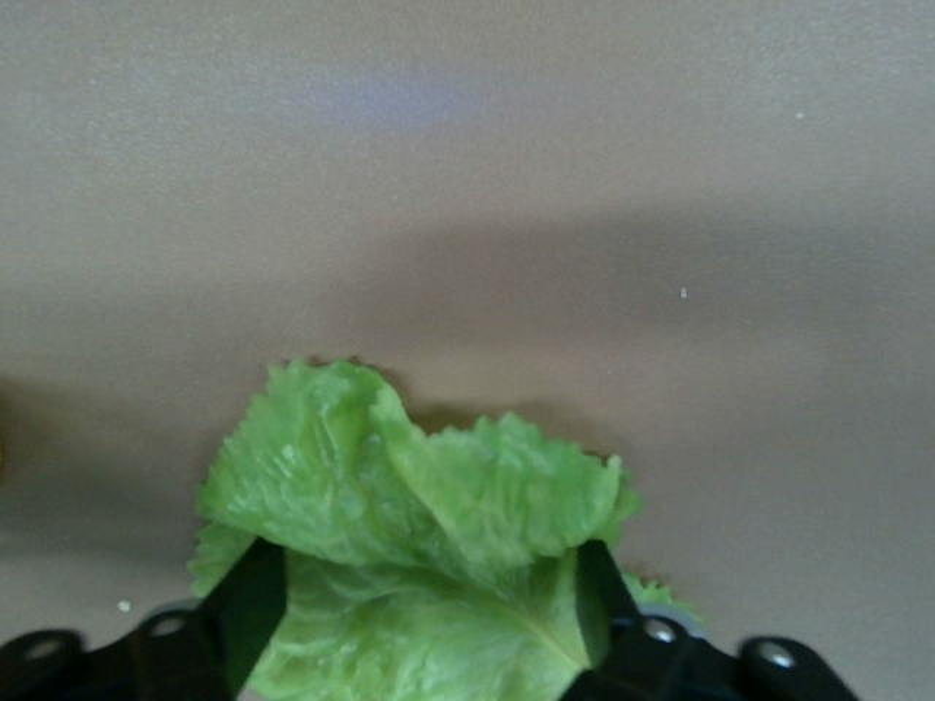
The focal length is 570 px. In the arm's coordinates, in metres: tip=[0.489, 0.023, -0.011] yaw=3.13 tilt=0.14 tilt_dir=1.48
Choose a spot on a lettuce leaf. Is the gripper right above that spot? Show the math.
Lettuce leaf: pixel (430, 544)
Going straight down, the gripper lands at: (434, 558)
Gap right in the image ≈ 0.001 m
Gap up in the image ≈ 0.017 m
Image right, in the arm's axes = (cos(yaw), sin(yaw)) = (cos(3.13), sin(3.13)) = (-1.000, 0.012)
Image up, in the arm's axes = (-sin(yaw), cos(yaw)) = (-0.012, -1.000)
Move = gap right × image right + gap up × image up = 0.001 × (-1.000, 0.012) + 0.017 × (-0.012, -1.000) = (-0.001, -0.017) m
Target = tip + move = (0.489, 0.023) + (-0.001, -0.017) = (0.488, 0.006) m
Length of the move = √((-0.001)² + (-0.017)²) = 0.017 m
Lined up (within 0.02 m)? 0.017 < 0.02, so yes
